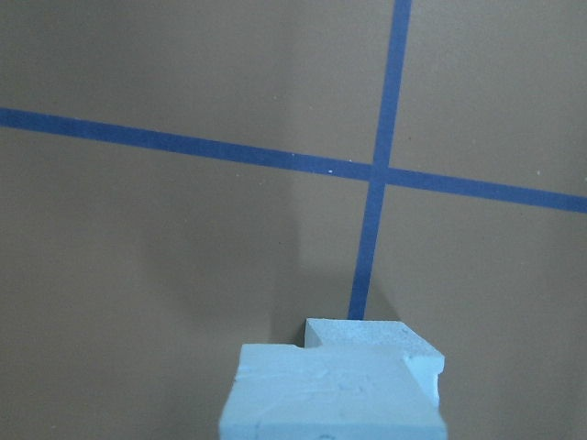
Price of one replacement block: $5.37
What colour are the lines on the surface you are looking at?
Dark blue
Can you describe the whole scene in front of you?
I see a flat surface marked with two straight lines that cross each other. Near the bottom of my view are two pale blue blocks, with the nearer one partly hiding the other.
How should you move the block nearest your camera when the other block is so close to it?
Slowly, without bumping the other block.
depth from camera for point 33,128
about 9.0in
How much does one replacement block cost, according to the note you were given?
$5.37
